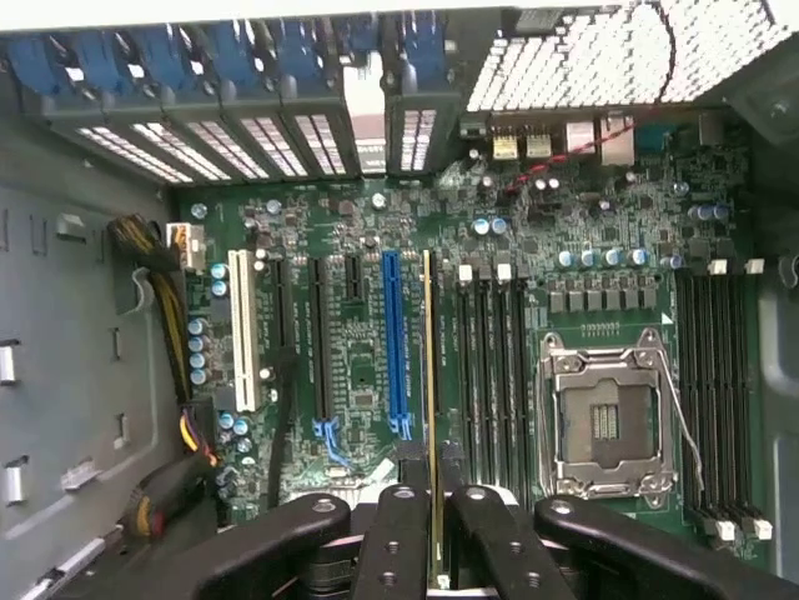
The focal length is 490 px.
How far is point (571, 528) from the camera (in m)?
0.093
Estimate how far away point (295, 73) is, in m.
0.159
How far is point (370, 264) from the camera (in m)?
0.276
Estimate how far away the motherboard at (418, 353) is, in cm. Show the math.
Physical size ≈ 31.9 cm
Endpoints: (190, 360), (755, 344)
Size in the image = √((755 - 190)² + (360 - 344)²) = 565 px
Depth = focal length · physical size / size in the image = 490 · 31.9 / 565 = 27.7 cm
